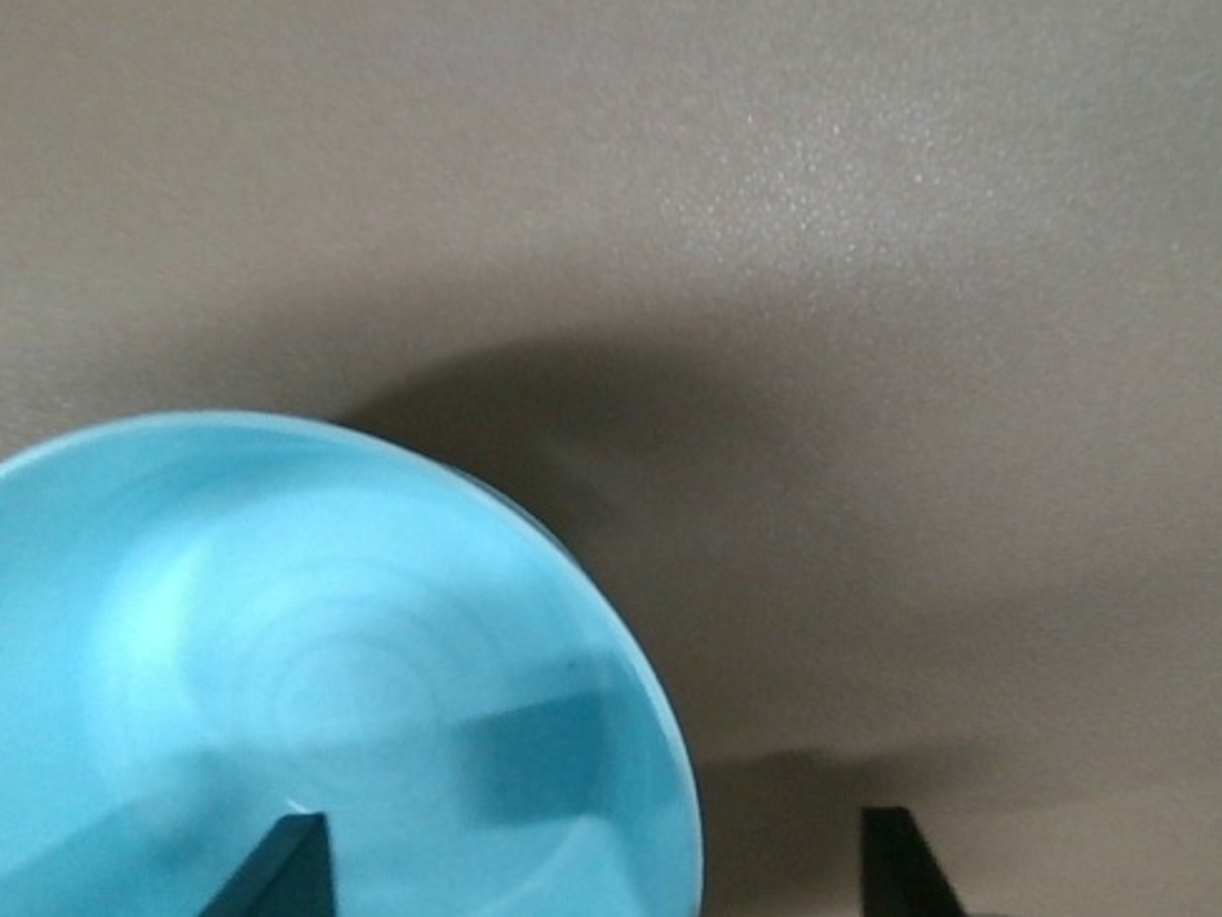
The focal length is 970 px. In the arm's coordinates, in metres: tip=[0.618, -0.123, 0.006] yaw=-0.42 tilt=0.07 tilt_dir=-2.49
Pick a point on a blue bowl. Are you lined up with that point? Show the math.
Blue bowl: pixel (266, 747)
Going straight down, the gripper lands at: (599, 832)
Error right in the picture ≈ -0.060 m
Error up in the picture ≈ 0.012 m
Picture right, in the arm's axes = (cos(yaw), sin(yaw)) = (cos(-0.42), sin(-0.42)) = (0.913, -0.408)
Picture up, in the arm's axes = (-sin(yaw), cos(yaw)) = (0.408, 0.913)
Move = error right × picture right + error up × picture up = -0.060 × (0.913, -0.408) + 0.012 × (0.408, 0.913) = (-0.050, 0.035) m
New position = tip + move = (0.618, -0.123) + (-0.050, 0.035) = (0.568, -0.088) m
Distance to move = √((-0.050)² + 0.035²) = 0.061 m
Lined up (within 0.02 m)? 0.061 ≥ 0.02, so no
